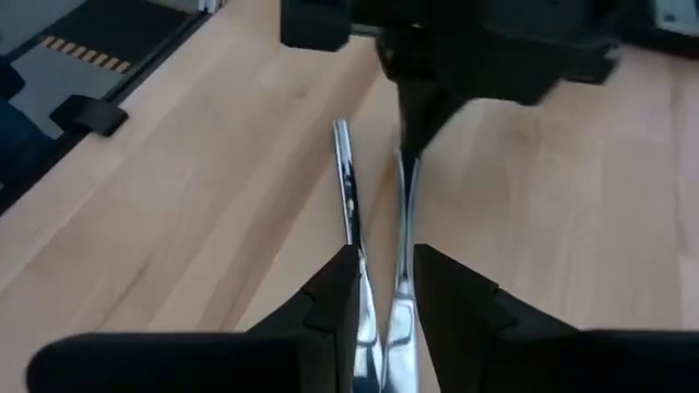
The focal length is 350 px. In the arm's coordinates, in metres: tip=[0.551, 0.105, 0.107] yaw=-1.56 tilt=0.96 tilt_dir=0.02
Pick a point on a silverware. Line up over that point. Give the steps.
Silverware: at (367, 350)
Where the gripper would land: (373, 336)
Offset right in the picture ≈ -0.004 m
Offset up in the picture ≈ -0.008 m
Picture right, in the arm's axes = (cos(yaw), sin(yaw)) = (cos(-1.56), sin(-1.56)) = (0.011, -1.000)
Picture up, in the arm's axes = (-sin(yaw), cos(yaw)) = (1.000, 0.011)
Move = offset right * picture right + offset up * picture up = -0.004 * (0.011, -1.000) + (-0.008) * (1.000, 0.011) = (-0.008, 0.004) m
Goal = tip + move = (0.551, 0.105) + (-0.008, 0.004) = (0.543, 0.109) m
Length of the move = sqrt((-0.008)^2 + 0.004^2) = 0.009 m
Lined up before moving (within 0.02 m)? 0.009 < 0.02, so yes
